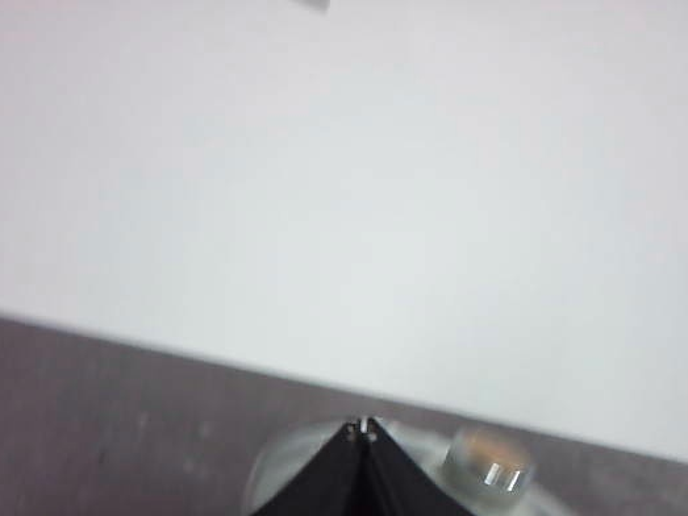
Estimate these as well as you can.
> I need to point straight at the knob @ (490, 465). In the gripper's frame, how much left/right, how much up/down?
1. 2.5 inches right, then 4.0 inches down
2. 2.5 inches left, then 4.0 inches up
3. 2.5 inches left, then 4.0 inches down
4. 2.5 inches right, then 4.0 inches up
1
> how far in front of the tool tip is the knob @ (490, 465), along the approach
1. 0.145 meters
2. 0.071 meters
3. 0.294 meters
1
